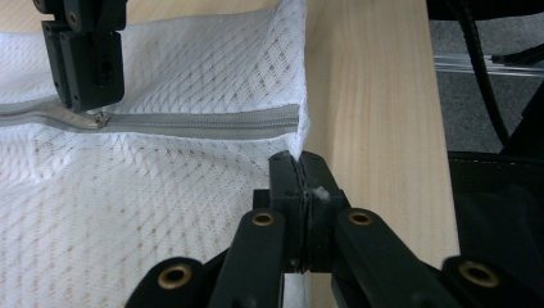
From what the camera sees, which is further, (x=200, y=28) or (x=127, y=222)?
(x=200, y=28)

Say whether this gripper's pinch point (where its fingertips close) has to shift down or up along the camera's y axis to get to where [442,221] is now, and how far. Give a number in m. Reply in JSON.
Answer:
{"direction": "down", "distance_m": 0.022}

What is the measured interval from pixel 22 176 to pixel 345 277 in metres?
0.18

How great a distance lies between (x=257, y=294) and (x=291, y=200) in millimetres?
32

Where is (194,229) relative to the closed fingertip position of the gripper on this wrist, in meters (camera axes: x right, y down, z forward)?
(-0.042, 0.024, 0.002)

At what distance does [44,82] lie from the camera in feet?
0.61

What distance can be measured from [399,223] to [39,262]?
0.16m

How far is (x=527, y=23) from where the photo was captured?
98.4cm

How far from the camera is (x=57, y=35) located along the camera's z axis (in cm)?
12.3

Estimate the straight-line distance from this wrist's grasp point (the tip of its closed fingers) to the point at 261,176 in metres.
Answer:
0.02

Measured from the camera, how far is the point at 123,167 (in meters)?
0.15

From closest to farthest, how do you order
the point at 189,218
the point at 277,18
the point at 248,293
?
the point at 248,293
the point at 189,218
the point at 277,18

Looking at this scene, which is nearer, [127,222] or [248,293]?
[248,293]

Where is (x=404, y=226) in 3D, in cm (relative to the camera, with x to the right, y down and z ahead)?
(5.7, 3.1, 12.0)

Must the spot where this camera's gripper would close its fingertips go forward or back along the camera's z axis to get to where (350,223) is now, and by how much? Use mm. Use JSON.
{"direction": "back", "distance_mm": 46}

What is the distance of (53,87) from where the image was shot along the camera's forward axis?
179 mm

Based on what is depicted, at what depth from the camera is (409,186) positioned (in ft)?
0.42

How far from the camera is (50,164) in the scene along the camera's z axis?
0.519 feet

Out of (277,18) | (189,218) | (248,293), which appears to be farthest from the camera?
(277,18)

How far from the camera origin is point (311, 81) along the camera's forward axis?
170 mm

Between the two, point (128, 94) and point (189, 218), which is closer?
point (189, 218)

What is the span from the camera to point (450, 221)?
11.9 cm

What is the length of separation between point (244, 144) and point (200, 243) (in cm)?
5.3

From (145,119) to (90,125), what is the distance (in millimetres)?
35

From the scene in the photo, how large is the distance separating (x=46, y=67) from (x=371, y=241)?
24.2 cm

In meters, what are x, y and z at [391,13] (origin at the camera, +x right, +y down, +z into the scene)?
(0.087, -0.102, 0.200)

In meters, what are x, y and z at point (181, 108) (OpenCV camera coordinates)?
(-0.053, -0.027, 0.164)
